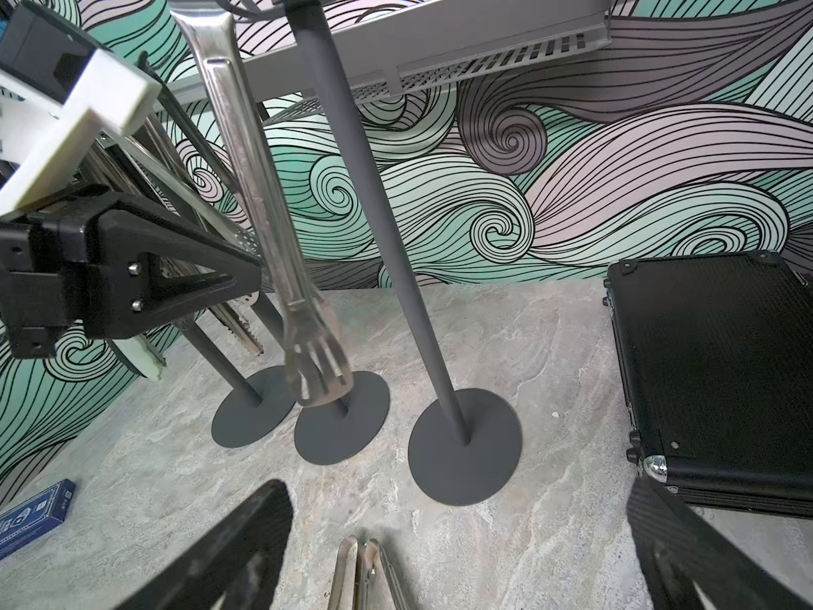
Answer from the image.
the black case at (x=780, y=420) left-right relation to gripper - Right.
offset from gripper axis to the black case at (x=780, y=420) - Right by 0.295 meters; down by 0.140 meters.
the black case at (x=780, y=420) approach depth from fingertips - 0.172 meters.
